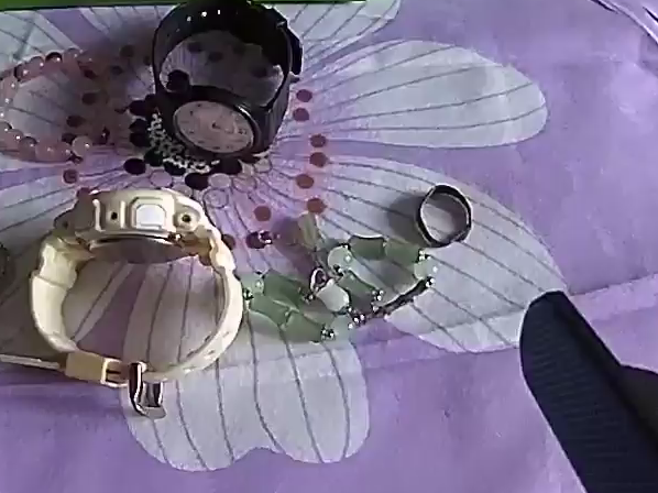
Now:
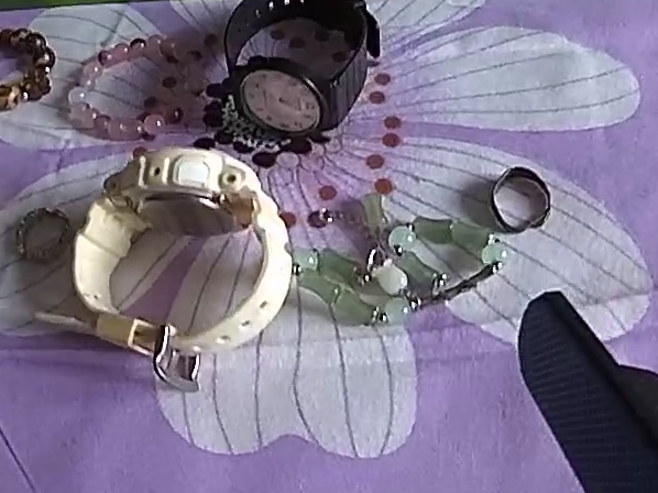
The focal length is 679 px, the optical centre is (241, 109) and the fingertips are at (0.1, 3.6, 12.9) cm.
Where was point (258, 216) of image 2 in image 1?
[216, 254]
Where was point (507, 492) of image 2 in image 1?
[461, 479]
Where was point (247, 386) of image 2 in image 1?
[211, 407]
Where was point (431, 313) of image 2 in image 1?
[374, 326]
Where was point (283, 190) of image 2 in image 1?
[219, 213]
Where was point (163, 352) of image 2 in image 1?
[138, 387]
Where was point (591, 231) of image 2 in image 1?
[510, 243]
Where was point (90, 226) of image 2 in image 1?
[44, 266]
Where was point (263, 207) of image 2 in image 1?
[217, 243]
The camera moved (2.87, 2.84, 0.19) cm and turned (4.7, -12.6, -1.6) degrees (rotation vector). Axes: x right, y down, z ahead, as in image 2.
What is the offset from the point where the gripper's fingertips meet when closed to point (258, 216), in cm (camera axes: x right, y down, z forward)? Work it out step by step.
Match in image 1: (216, 254)
Lens distortion: small
With the camera's turn undone = (216, 254) rotated by (-4.7, 12.6, 1.6) degrees = (363, 318)
Parallax in x = 363 − 258 = 105 px
Pixels from centre = 363 − 241 = 122 px
Depth = (focal length × move right − pixels from centre × move ahead) / parallax = (679 × 2.87 − 122 × 0.19) / 105 = (1948.73 − 23.18) / 105 = 1925.55 / 105 = 18.3 cm
Right of the camera = (x − centre x) × depth / focal length = (258 − 241) × 18.3 / 679 = 0.5 cm
Down from the camera = (y − centre y) × depth / focal length = (216 − 109) × 18.3 / 679 = 2.9 cm
Offset = (right, down, depth) − fingertips = (0.5, 2.9, 18.3) − (0.1, 3.6, 12.9) = (0.4, -0.7, 5.4) cm
If I closed now, would that point be between the fingertips? no
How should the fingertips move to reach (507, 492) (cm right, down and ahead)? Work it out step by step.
Match in image 1: (461, 479)
Lens distortion: large, but it has little effect on this depth
With the camera's turn undone = (461, 479) rotated by (-4.7, 12.6, 1.6) degrees = (646, 610)
Parallax in x = 646 − 507 = 139 px
Pixels from centre = 646 − 241 = 405 px
Depth = (focal length × move right − pixels from centre × move ahead) / parallax = (679 × 2.87 − 405 × 0.19) / 139 = (1948.73 − 76.95) / 139 = 1871.78 / 139 = 13.5 cm
Right of the camera ≈ 6.4 cm
Down from the camera ≈ 9.2 cm
Offset = (right, down, depth) − fingertips = (6.4, 9.2, 13.5) − (0.1, 3.6, 12.9) = (6.3, 5.6, 0.6) cm
If I closed now, would that point be between the fingertips? no
